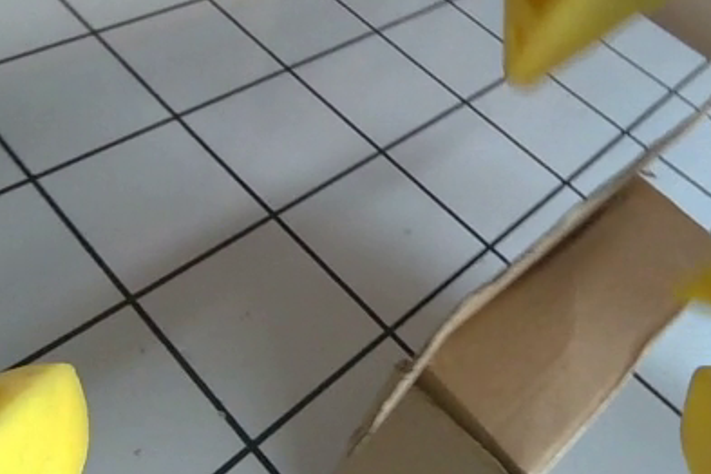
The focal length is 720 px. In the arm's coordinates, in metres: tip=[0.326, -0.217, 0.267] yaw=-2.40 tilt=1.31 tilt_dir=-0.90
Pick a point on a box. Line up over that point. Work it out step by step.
Box: at (520, 364)
Where the gripper would land: below the image
Gap right in the image ≈ 0.072 m
Gap up in the image ≈ 0.075 m
Image right, in the arm's axes = (cos(yaw), sin(yaw)) = (cos(-2.40), sin(-2.40)) = (-0.737, -0.675)
Image up, in the arm's axes = (-sin(yaw), cos(yaw)) = (0.675, -0.737)
Move = gap right × image right + gap up × image up = 0.072 × (-0.737, -0.675) + 0.075 × (0.675, -0.737) = (-0.002, -0.104) m
Goal = tip + move = (0.326, -0.217) + (-0.002, -0.104) = (0.324, -0.321) m
Length of the move = √((-0.002)² + (-0.104)²) = 0.104 m
Lined up to begin with (within 0.02 m)? 0.104 ≥ 0.02, so no
